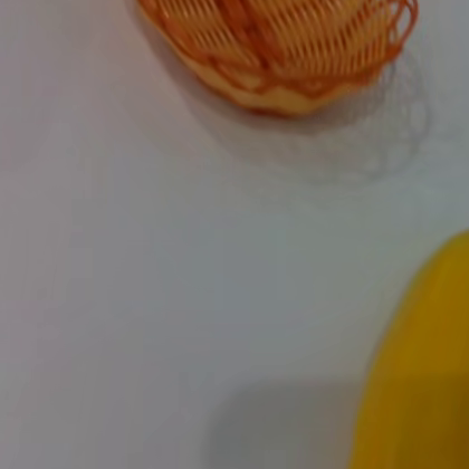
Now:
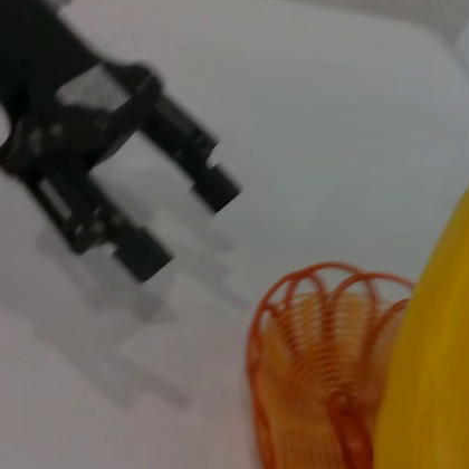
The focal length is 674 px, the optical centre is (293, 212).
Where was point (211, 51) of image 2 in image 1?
out of view
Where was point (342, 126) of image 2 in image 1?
out of view
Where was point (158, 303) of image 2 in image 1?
out of view
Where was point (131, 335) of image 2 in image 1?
out of view
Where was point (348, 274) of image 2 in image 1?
out of view
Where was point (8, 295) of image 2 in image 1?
out of view
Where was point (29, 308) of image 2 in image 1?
out of view
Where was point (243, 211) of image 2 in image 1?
out of view
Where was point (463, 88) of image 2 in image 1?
out of view
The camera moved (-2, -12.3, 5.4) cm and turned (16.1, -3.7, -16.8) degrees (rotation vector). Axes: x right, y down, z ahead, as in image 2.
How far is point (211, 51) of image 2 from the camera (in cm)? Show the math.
In image 1: out of view, so can't triangulate
Depth ≈ 50.1 cm
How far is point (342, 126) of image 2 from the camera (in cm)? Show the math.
In image 1: out of view, so can't triangulate
Depth ≈ 48.8 cm
